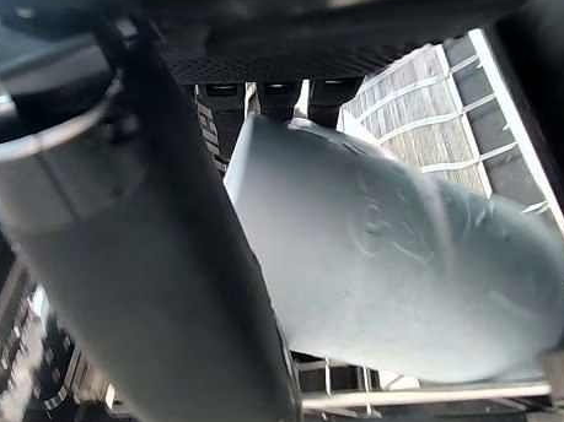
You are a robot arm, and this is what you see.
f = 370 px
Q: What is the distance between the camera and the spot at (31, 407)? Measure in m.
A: roughly 0.276 m
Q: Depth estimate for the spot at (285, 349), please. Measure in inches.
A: roughly 3.5 in
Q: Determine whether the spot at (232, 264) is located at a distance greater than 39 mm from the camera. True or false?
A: true
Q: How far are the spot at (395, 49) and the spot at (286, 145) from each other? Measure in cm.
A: roughly 4.4 cm
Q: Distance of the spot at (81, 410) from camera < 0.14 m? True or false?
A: false
